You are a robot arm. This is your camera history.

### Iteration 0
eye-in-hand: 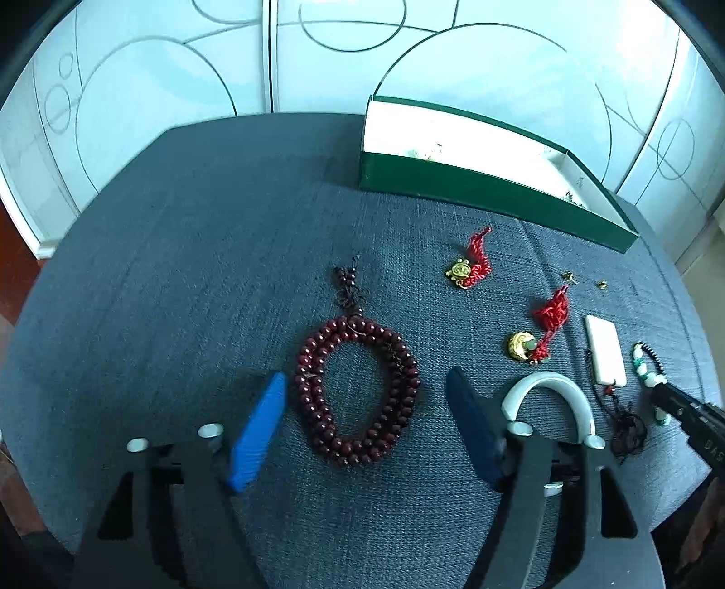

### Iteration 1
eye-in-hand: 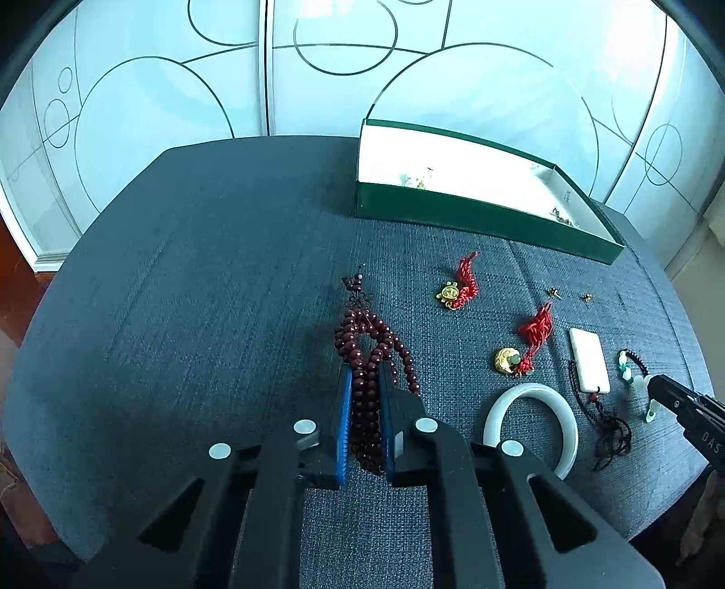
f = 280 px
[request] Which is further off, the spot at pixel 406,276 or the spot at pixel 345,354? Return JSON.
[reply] {"value": "spot at pixel 406,276"}
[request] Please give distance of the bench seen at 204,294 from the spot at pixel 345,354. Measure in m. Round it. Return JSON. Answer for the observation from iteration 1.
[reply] {"value_m": 0.12}
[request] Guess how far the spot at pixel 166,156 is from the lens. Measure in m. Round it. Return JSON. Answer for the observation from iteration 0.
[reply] {"value_m": 0.25}
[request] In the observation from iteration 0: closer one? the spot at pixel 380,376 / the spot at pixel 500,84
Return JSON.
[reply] {"value": "spot at pixel 380,376"}
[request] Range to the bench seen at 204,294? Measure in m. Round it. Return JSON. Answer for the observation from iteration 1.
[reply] {"value_m": 0.17}
